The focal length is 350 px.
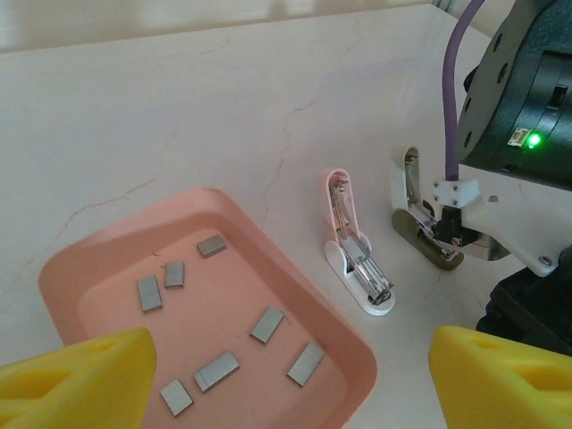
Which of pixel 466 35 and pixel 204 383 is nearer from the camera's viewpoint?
pixel 204 383

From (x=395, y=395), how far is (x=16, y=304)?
0.258m

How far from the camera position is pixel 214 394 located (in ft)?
0.694

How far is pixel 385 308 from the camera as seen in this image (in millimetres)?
253

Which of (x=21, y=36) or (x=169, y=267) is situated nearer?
(x=169, y=267)

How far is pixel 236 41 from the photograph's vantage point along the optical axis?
511mm

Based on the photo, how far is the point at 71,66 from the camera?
0.426m

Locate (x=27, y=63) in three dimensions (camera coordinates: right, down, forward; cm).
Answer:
(-31.1, -18.0, 41.8)

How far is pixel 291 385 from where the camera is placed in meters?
0.219

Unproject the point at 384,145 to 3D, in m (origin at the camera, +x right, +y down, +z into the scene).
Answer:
(0.109, -0.076, 0.390)

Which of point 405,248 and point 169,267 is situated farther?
point 405,248

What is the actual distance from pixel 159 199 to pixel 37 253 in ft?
0.322

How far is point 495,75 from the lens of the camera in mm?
131

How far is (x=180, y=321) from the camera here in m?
0.238

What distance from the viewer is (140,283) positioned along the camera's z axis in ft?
0.810

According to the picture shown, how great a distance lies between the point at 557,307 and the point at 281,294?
0.515ft

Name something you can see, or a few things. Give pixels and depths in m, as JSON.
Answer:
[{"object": "pink tray", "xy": [294, 286], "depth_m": 0.234}, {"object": "pink-and-white stapler", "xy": [356, 259], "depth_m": 0.264}]

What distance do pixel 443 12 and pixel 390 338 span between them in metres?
0.692
